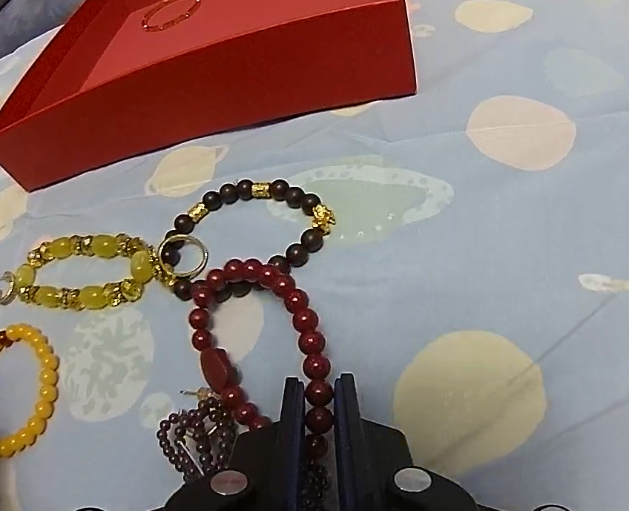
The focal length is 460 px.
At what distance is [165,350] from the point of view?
16.2 cm

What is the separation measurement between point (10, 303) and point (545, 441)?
0.243m

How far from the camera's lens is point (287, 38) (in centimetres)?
17.4

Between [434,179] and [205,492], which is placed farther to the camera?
[434,179]

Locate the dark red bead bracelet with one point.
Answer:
(295, 300)

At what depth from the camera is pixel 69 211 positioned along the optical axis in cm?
22.6

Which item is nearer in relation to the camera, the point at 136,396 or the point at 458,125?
the point at 136,396

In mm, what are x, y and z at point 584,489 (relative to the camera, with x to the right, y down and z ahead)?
(75, 63, 99)

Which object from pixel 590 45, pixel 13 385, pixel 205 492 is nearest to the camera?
pixel 205 492

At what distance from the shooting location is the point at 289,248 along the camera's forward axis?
16.6 cm

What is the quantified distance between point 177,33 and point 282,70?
6.97 inches

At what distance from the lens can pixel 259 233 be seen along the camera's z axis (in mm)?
180

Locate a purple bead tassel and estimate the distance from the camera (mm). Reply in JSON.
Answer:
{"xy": [190, 434], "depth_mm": 137}

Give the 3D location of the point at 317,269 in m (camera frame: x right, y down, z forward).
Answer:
(0.001, 0.005, 0.164)

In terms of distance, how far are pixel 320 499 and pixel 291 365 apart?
0.046 meters

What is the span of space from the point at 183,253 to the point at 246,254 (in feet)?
0.098

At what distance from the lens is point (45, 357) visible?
0.563 ft

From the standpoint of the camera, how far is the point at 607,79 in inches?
7.13

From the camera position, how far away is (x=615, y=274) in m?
0.131
